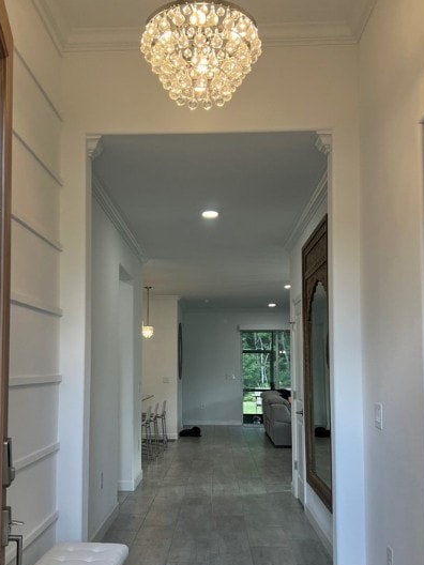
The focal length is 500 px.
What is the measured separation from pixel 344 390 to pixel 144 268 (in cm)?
475

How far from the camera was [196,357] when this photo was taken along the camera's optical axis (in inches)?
493

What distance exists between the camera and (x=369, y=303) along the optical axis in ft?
8.75

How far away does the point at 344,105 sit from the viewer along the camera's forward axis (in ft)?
9.85

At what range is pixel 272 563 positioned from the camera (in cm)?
336

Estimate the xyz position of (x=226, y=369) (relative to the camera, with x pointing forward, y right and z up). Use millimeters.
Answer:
(12518, 362, -2231)

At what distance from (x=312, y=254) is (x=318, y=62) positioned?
1.86m

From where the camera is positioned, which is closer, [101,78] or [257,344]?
[101,78]

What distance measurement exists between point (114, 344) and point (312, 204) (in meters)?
2.20

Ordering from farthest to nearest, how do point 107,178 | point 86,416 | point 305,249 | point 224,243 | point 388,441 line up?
point 224,243, point 305,249, point 107,178, point 86,416, point 388,441

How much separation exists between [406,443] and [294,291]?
364cm

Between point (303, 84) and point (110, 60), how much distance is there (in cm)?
114

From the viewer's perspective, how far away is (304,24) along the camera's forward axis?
2943 mm

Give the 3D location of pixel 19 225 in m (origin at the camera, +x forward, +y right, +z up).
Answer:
(2.22, -0.86, 0.25)

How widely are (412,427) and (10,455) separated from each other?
1.54 metres

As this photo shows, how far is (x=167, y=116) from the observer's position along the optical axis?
300cm

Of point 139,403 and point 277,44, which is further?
point 139,403

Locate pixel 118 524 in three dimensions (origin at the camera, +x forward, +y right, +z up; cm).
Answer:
(418, -83, -214)

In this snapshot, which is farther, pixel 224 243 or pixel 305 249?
pixel 224 243

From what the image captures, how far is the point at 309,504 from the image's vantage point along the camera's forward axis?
14.7 feet

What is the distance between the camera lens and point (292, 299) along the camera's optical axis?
227 inches

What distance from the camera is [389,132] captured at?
243cm

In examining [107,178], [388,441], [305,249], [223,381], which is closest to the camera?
[388,441]
